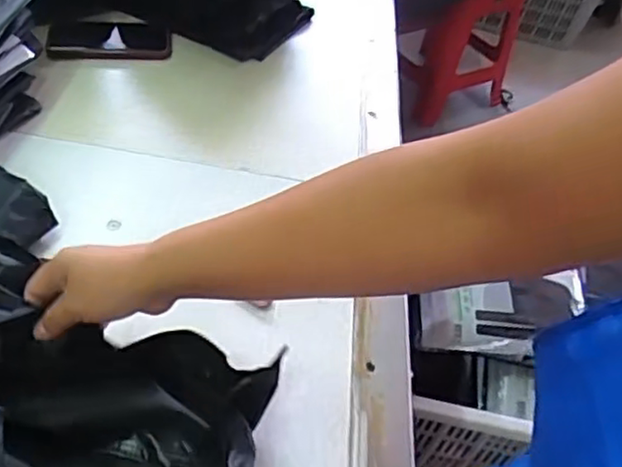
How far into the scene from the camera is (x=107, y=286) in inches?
16.90

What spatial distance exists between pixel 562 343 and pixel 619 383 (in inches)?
1.61

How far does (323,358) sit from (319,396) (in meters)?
0.036

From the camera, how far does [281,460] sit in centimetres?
51.9

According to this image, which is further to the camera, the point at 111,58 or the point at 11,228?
the point at 111,58

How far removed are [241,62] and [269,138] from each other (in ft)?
0.419

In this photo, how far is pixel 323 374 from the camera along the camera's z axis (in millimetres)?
580

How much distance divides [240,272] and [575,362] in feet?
0.696

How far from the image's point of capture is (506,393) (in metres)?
1.210

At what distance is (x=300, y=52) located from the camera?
0.975 metres

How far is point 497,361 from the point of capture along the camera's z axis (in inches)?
46.89

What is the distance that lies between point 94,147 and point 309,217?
404mm

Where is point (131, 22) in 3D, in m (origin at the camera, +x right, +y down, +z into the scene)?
(-0.272, -0.316, 0.921)

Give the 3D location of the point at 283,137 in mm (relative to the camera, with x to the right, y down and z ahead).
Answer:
(-41, -127, 845)

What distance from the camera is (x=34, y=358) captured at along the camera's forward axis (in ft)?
1.547

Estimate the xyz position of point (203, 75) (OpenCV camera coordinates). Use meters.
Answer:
(-0.150, -0.214, 0.856)

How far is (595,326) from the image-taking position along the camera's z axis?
0.271m

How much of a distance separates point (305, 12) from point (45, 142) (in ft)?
1.640

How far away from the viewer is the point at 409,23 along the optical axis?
2443mm
